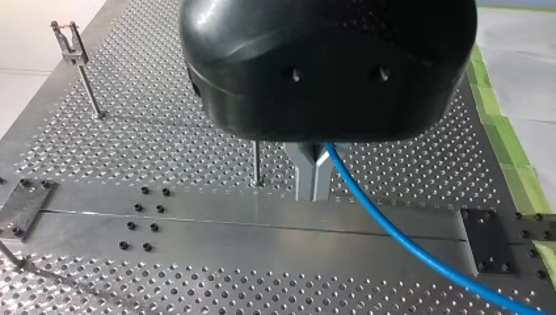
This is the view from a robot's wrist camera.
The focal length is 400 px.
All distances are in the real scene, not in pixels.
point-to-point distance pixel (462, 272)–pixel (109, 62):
715 mm
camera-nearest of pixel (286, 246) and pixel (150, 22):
pixel (286, 246)
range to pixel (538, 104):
734 mm
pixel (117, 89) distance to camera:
727 mm
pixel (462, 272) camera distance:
503 mm
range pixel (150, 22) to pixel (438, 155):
667 mm
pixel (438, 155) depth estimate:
640 mm
